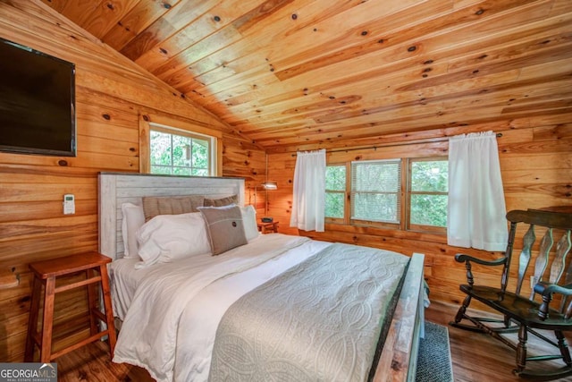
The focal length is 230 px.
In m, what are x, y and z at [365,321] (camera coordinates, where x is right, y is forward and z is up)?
(0.35, 0.99, -0.56)

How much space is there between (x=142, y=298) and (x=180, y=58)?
1.92 meters

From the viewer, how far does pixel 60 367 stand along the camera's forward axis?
161 centimetres

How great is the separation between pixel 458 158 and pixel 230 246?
8.26 feet

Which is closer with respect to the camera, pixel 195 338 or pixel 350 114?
pixel 195 338

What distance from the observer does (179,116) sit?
8.43 ft

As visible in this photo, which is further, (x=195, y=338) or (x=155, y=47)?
(x=155, y=47)

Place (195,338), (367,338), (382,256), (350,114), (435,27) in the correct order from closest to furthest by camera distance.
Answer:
(367,338) < (195,338) < (435,27) < (382,256) < (350,114)

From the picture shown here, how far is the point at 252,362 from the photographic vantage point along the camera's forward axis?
0.93 meters

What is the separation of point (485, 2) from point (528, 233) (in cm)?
185

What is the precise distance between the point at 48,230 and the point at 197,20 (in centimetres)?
188

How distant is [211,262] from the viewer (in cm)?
171

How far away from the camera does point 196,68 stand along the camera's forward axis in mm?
2131

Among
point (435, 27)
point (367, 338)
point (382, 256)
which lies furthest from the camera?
point (382, 256)

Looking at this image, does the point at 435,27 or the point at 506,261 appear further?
the point at 506,261

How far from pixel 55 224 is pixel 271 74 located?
6.94 feet

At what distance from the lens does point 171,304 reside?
1.25 m

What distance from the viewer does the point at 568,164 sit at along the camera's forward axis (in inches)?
81.6

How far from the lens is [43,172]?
167cm

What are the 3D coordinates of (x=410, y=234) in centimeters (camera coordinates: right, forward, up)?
(152, 280, -53)

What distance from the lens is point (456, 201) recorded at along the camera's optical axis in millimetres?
2480

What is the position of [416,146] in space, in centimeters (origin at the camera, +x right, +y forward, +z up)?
(154, 273, 53)

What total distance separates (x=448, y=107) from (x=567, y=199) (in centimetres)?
132
